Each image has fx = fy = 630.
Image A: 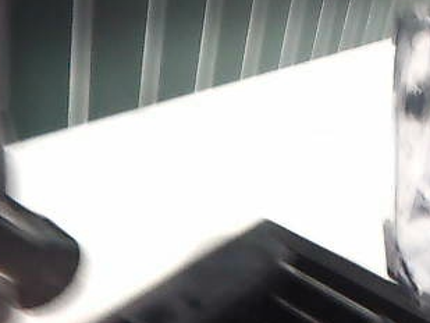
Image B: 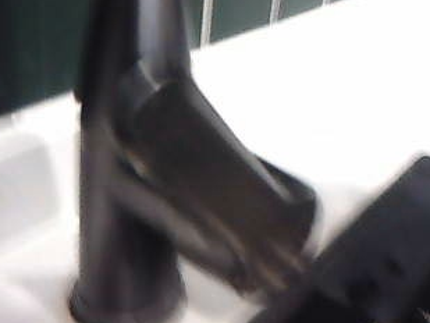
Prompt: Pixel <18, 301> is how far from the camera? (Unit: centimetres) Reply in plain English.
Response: Along the camera's viewing axis, pixel <18, 301> is 27.2 centimetres out.

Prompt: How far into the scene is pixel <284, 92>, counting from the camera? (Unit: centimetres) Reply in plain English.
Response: Pixel <284, 92> appears at a camera distance of 46.5 centimetres.

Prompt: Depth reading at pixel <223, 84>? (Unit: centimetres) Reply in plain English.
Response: Pixel <223, 84> is at a depth of 39.1 centimetres.

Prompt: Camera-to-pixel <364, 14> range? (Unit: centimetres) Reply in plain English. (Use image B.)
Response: The camera's distance to pixel <364, 14> comes out to 53.2 centimetres.

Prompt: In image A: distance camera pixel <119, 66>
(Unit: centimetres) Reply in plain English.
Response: Pixel <119, 66> has a depth from the camera of 52.0 centimetres.

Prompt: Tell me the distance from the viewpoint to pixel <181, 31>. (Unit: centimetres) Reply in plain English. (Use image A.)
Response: The camera's distance to pixel <181, 31> comes out to 56.6 centimetres.

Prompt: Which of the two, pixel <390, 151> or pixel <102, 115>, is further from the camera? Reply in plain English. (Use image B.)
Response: Of pixel <390, 151> and pixel <102, 115>, the more remote from the camera is pixel <390, 151>.

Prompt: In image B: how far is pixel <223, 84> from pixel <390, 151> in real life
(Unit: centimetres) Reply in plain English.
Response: As the crow flies, pixel <390, 151> to pixel <223, 84> is 12.9 centimetres.

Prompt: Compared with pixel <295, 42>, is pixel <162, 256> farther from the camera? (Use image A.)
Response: no

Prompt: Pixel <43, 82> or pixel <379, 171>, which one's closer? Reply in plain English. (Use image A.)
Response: Comparing pixel <379, 171> with pixel <43, 82>, the nearer to the camera is pixel <43, 82>.

